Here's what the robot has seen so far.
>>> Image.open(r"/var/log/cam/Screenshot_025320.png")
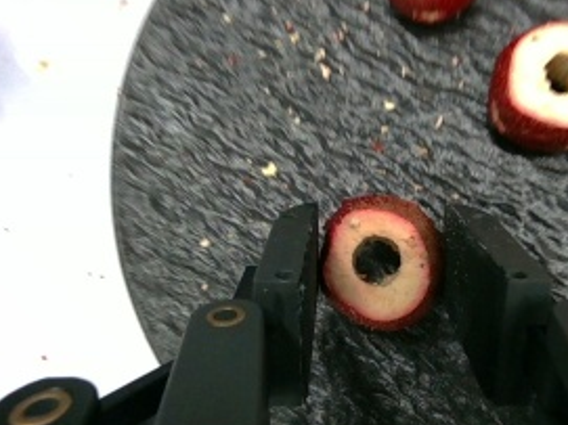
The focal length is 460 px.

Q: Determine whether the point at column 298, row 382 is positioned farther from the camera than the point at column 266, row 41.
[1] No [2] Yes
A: [1] No
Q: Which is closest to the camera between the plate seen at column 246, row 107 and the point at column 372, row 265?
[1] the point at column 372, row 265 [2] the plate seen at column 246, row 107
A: [1] the point at column 372, row 265
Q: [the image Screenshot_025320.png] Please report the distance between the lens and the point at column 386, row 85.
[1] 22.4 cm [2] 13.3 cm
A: [2] 13.3 cm
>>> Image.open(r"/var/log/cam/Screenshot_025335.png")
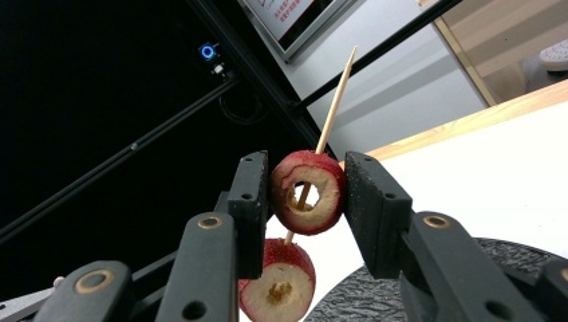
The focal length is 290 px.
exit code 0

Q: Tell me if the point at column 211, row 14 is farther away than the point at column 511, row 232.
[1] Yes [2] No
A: [1] Yes
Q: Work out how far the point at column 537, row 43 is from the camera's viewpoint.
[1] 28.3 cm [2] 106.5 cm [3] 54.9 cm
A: [2] 106.5 cm
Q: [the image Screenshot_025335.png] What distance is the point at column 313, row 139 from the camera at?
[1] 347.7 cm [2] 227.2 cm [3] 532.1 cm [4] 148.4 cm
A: [4] 148.4 cm
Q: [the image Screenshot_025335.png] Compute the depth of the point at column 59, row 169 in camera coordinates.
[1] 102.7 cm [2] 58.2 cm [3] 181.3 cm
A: [1] 102.7 cm
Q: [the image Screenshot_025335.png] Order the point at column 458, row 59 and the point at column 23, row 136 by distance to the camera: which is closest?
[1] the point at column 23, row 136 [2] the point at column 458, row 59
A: [1] the point at column 23, row 136
